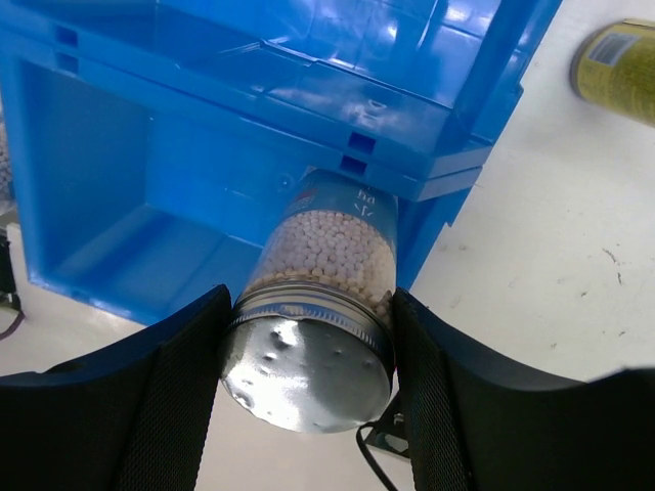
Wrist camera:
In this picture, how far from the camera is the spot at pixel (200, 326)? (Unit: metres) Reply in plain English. 0.113 m.
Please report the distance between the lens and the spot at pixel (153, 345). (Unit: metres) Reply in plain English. The depth is 0.090 m.
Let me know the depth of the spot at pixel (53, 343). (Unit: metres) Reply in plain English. Roughly 0.462 m.
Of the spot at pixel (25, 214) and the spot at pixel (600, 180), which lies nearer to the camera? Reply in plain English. The nearer one is the spot at pixel (25, 214).
